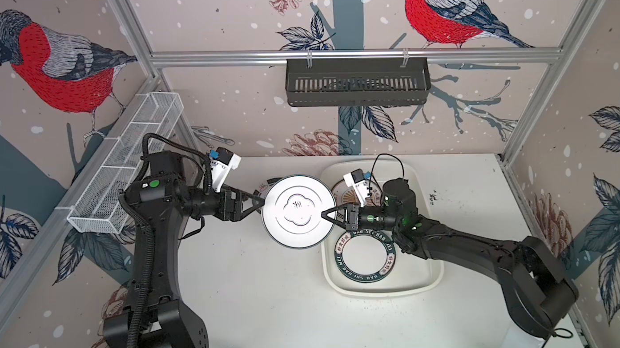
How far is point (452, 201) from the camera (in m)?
1.109
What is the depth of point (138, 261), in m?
0.459
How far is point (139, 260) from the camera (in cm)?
45.9
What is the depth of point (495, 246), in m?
0.543
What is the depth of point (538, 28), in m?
0.897
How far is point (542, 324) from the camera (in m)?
0.466
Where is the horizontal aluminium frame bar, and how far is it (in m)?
(160, 57), 0.941 m
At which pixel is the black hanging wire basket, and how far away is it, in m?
(309, 84), 0.955 m
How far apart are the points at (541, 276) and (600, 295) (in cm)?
48.3
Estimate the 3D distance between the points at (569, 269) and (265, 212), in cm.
88.8
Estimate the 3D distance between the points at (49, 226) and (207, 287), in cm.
41.2
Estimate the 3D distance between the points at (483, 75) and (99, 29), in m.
1.067
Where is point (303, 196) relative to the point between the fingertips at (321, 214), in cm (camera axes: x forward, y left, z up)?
-0.2, 4.6, 4.4
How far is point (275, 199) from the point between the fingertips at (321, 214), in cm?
12.0
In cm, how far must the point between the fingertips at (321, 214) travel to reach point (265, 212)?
13.6
